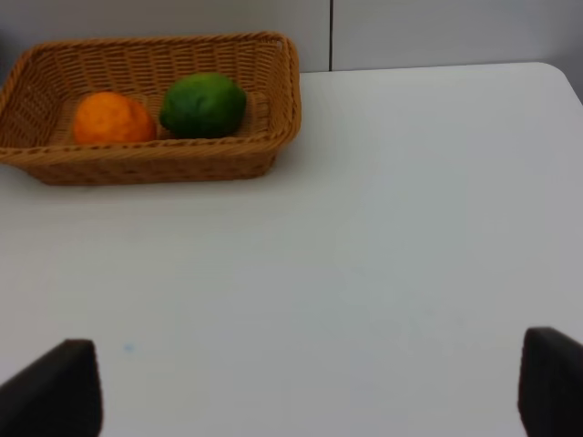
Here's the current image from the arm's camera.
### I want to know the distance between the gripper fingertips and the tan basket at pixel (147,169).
17.2 inches

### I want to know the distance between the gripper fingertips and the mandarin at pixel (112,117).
17.2 inches

